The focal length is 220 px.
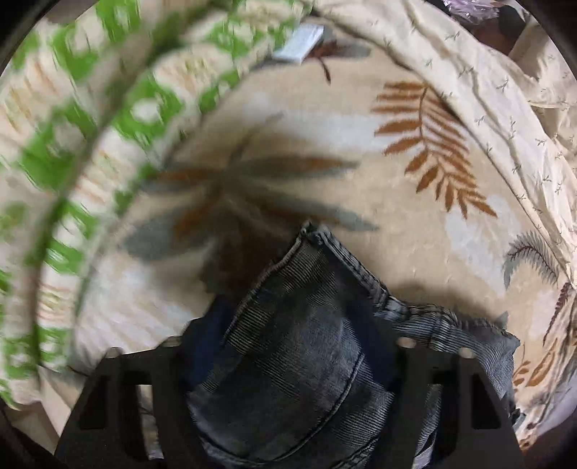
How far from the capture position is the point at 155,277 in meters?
0.12

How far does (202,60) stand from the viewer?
10.6cm

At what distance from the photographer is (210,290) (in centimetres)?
12.4

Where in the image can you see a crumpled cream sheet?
[505,107]

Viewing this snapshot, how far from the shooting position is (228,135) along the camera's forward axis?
0.14 metres

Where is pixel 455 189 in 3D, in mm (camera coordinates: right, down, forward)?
(145, -43, 147)

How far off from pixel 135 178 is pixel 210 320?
4.00 inches

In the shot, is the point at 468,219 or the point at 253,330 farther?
the point at 468,219

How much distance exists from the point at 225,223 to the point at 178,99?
0.296ft

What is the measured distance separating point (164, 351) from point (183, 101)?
0.14 meters

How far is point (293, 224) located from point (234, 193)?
42 mm

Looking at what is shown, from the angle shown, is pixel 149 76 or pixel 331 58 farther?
pixel 331 58

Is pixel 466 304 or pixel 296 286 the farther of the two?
pixel 466 304

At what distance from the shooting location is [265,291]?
0.11 metres

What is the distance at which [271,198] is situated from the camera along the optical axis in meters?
0.14

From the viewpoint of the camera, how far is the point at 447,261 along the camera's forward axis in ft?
0.46

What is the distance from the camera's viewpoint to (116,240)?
0.12 meters

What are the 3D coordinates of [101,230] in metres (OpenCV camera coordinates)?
(-0.120, -0.006, 0.107)
